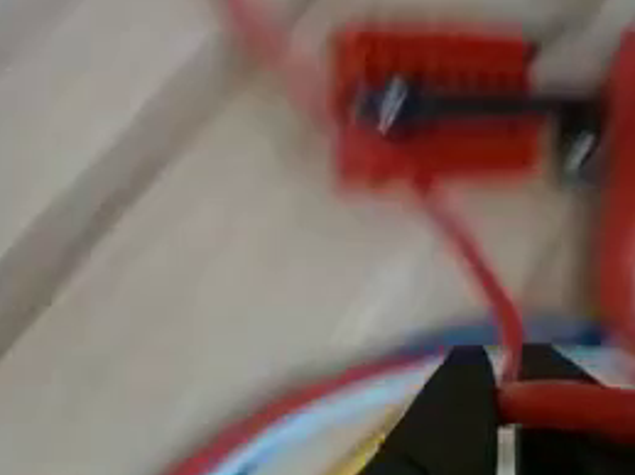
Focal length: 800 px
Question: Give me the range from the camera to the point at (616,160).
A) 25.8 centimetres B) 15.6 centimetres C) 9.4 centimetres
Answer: A) 25.8 centimetres

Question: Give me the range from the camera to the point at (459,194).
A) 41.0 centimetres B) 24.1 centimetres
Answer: B) 24.1 centimetres

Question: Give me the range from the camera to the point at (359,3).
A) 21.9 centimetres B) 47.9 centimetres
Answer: A) 21.9 centimetres

